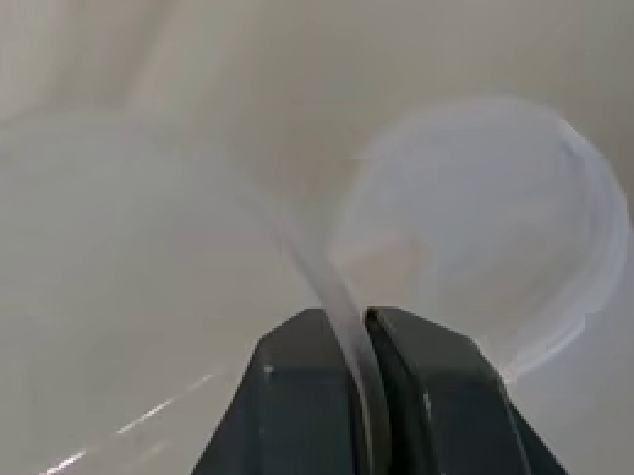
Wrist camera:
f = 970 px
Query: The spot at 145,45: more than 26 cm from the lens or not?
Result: yes
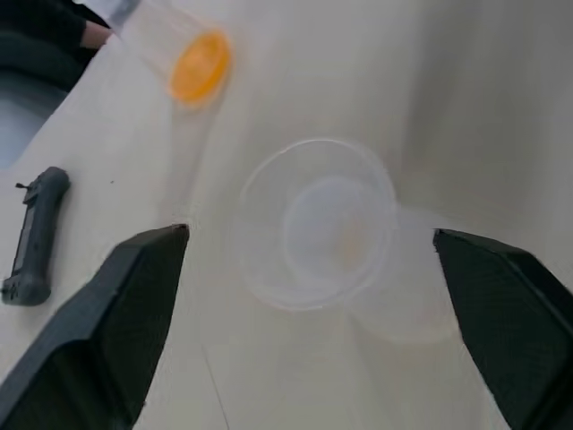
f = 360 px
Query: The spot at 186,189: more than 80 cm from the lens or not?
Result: no
